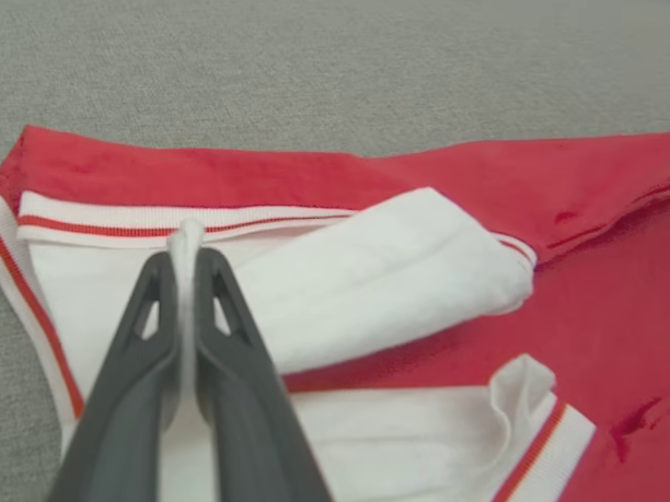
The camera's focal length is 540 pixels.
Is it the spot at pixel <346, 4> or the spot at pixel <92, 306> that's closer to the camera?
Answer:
the spot at pixel <92, 306>
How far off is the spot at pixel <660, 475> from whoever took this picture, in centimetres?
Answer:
17.8 cm
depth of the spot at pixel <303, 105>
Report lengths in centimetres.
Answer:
26.7 cm
